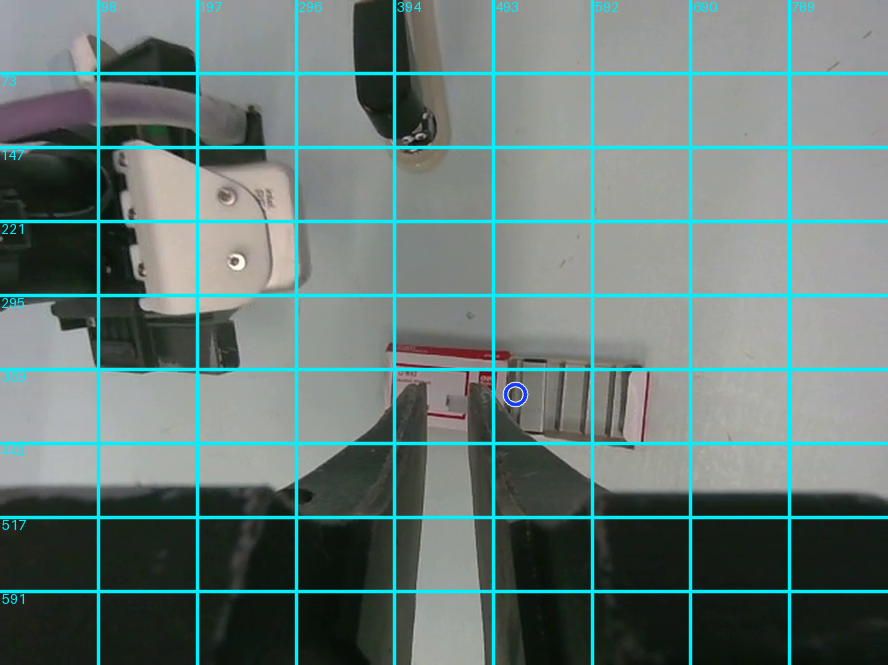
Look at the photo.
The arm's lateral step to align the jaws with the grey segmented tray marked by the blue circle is 1.4 inches to the right.
